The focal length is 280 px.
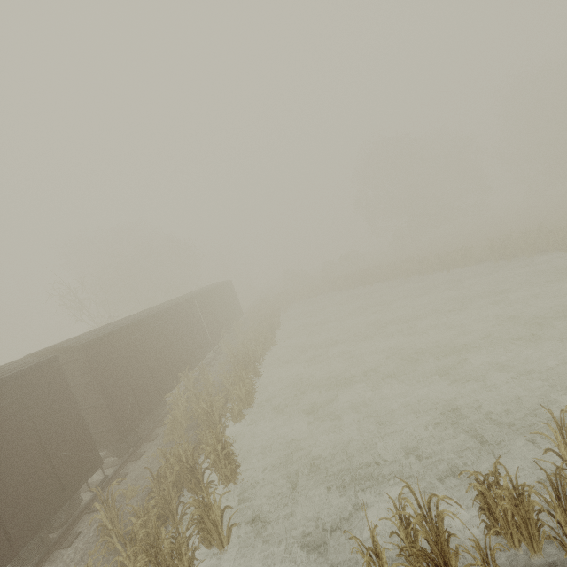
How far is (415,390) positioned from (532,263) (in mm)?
15621

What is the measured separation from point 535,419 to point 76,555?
12.5 m

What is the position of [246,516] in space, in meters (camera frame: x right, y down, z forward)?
(-1.00, 6.35, 7.74)

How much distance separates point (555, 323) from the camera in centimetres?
1195

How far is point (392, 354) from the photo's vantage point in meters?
14.2

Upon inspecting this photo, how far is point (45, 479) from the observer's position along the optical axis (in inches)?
281

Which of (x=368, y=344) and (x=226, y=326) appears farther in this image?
(x=226, y=326)

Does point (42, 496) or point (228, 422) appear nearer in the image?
point (42, 496)

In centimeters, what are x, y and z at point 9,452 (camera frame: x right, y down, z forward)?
(-640, 394, 662)

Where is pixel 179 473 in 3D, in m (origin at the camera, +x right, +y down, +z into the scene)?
(-3.24, 5.92, 8.84)

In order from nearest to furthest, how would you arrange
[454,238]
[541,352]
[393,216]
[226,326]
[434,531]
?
[434,531], [541,352], [226,326], [454,238], [393,216]

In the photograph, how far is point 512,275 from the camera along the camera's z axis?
60.8 feet

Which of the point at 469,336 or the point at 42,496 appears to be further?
the point at 469,336

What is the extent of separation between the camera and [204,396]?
38.2ft

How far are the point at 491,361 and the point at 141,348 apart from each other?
557 inches

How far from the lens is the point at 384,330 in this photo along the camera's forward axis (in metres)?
17.5

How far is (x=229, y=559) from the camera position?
668 centimetres

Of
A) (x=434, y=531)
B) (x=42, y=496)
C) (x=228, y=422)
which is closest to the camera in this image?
(x=434, y=531)

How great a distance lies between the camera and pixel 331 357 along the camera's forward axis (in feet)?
53.8

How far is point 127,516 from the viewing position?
8.12 metres
